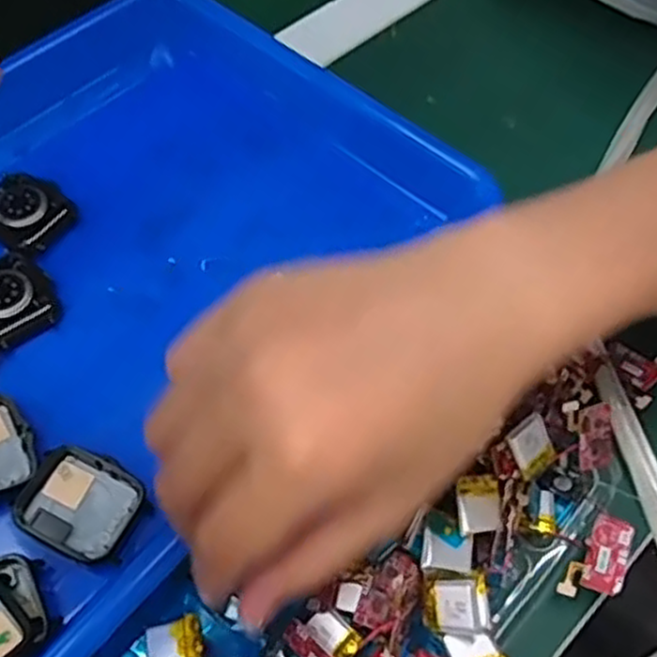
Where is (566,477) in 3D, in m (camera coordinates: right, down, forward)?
(0.098, 0.062, 0.314)

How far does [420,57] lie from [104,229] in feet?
1.050

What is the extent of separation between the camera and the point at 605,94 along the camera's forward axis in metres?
0.533

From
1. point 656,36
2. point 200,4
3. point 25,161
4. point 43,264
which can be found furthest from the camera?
point 656,36

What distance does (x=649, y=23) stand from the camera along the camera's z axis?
47.2 centimetres

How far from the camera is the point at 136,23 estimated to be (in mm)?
421

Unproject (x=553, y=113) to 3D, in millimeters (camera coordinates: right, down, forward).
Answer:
(166, -159, 566)

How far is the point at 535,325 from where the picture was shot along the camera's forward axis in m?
0.220

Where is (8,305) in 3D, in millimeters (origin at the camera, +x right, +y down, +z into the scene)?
(-138, -10, 321)

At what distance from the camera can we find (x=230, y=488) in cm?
19.4

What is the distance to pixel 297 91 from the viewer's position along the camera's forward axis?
0.400 metres

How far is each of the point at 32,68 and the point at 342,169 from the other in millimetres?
176

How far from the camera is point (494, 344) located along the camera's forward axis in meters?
0.214

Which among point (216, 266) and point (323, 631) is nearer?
point (323, 631)

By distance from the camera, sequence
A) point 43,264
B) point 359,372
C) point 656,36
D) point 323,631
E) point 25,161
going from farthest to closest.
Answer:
point 656,36 > point 25,161 > point 43,264 > point 323,631 > point 359,372

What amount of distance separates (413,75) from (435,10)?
6.0 cm

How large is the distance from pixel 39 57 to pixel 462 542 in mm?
329

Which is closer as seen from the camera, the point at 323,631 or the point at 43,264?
the point at 323,631

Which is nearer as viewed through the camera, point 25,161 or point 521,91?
point 25,161

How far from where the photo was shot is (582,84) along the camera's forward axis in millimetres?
536

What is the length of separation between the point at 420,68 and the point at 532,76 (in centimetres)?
8.8

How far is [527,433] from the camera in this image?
0.292 metres
